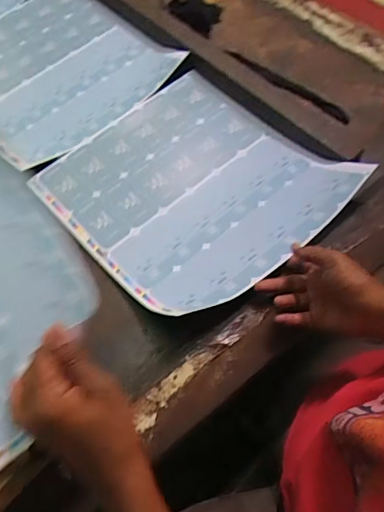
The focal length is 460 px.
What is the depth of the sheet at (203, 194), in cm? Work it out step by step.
Opposite edges: (31, 187), (375, 165)
Physical span ≈ 52.2 cm
Apparent span = √((375 − 31)² + (187 − 165)²) = 345 px
Distance from the camera = focal length × physical span ÷ apparent span = 460 × 52.2 ÷ 345 = 69.6 cm
